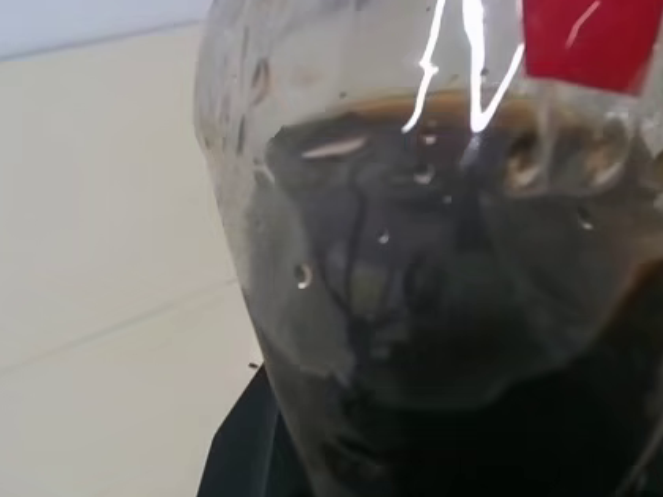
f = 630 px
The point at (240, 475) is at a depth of 0.065 meters.
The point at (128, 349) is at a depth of 0.206 meters.
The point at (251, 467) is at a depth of 0.066 meters.
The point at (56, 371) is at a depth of 0.201 meters.
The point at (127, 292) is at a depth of 0.231 meters.
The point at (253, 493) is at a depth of 0.063 meters.
